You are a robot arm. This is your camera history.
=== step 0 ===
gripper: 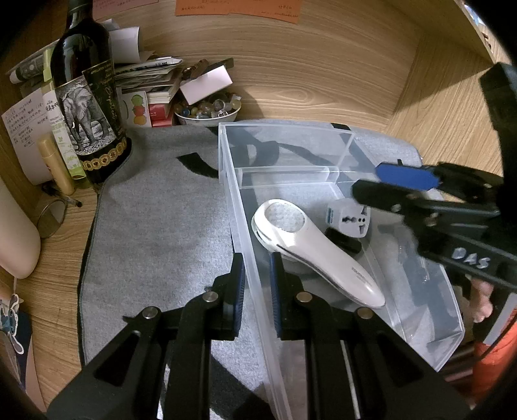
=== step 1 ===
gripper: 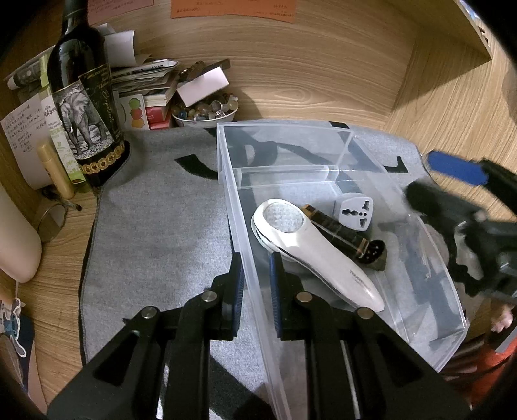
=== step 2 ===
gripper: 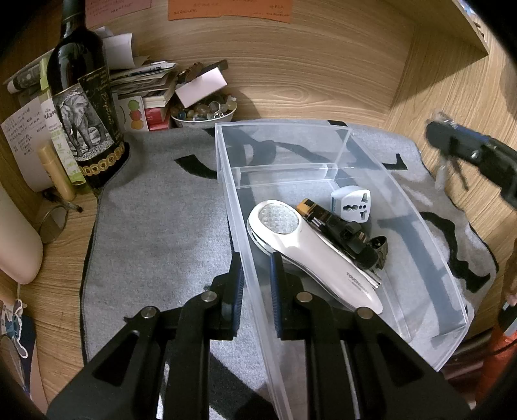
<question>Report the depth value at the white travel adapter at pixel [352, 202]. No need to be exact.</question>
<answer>about 184 mm</answer>
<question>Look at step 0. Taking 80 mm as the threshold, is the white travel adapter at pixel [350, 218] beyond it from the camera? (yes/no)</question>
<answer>yes</answer>
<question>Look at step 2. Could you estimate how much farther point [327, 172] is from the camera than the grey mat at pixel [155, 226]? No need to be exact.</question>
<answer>about 66 mm</answer>
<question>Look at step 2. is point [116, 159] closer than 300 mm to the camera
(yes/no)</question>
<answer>yes</answer>
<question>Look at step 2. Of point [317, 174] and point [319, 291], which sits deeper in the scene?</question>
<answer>point [317, 174]</answer>
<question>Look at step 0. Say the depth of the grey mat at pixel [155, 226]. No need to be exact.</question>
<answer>about 181 mm</answer>
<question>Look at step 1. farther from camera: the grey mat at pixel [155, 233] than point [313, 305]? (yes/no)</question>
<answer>yes</answer>
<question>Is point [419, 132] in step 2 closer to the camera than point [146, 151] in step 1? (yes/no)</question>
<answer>no</answer>
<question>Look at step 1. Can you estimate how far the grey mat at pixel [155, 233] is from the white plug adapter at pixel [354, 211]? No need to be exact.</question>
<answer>about 201 mm</answer>
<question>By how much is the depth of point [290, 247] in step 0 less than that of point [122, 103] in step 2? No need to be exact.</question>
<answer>36 mm</answer>
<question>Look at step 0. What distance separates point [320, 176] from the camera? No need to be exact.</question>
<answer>about 250 mm</answer>
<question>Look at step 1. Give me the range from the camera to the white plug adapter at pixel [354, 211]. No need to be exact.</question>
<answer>about 185 mm</answer>
